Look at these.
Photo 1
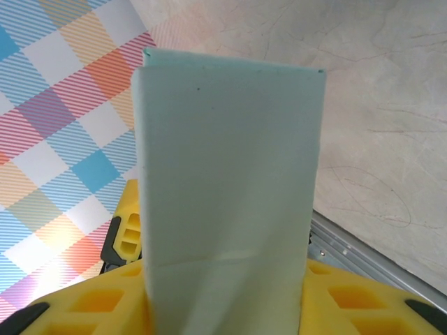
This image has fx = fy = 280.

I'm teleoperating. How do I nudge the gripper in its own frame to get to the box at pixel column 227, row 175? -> That's 0.0 centimetres right, 4.2 centimetres up and 1.1 centimetres back.
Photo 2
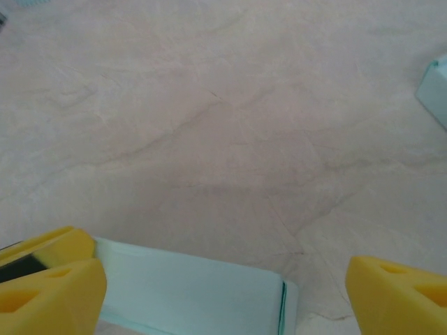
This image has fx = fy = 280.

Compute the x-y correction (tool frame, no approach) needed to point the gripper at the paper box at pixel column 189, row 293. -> 1.8 centimetres left and 5.2 centimetres down, then it's aligned.
